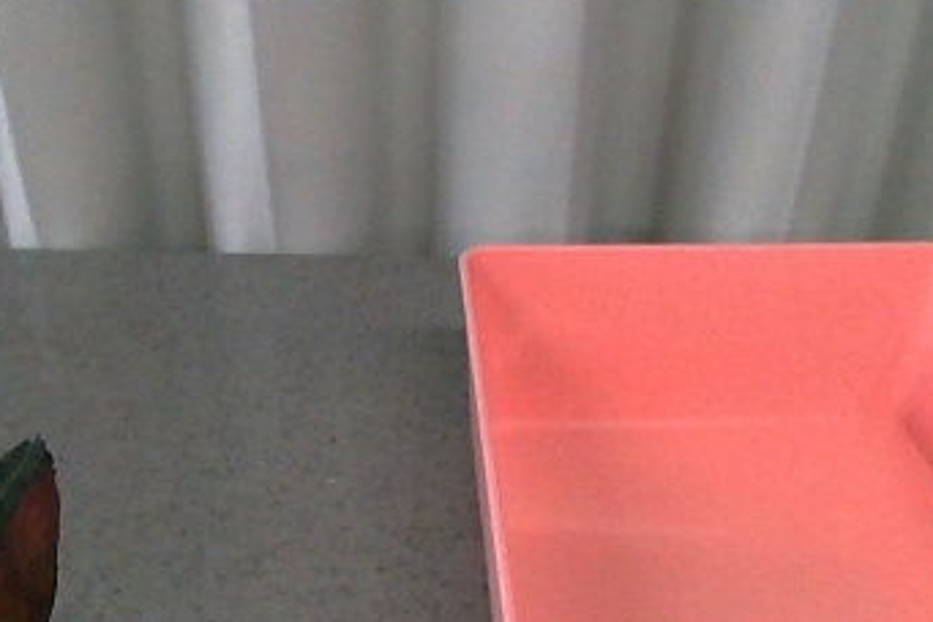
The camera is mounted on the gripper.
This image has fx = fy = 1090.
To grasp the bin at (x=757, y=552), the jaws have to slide right.
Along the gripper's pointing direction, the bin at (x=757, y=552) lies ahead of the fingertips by 10.5 inches.
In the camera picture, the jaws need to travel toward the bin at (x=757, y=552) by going down.
